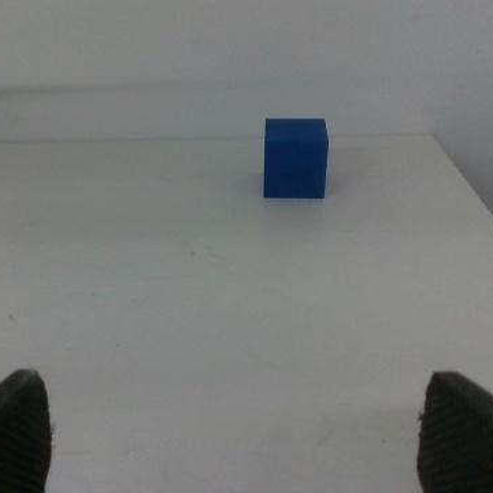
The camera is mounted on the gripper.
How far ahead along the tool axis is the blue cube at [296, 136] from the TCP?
0.400 meters.
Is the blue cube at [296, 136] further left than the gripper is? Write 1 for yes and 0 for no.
0
